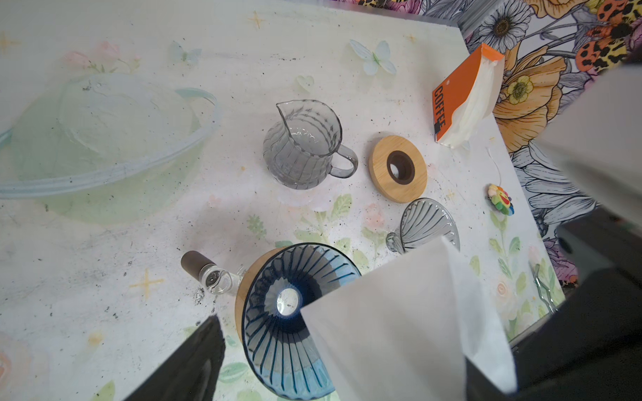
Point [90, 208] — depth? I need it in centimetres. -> ~27.7cm
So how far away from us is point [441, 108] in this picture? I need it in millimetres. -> ~513mm
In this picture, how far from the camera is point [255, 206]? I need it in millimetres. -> ~348mm
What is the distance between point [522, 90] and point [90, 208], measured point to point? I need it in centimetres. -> ~91.6cm
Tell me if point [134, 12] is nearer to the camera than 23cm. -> no
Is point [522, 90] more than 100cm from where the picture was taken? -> no
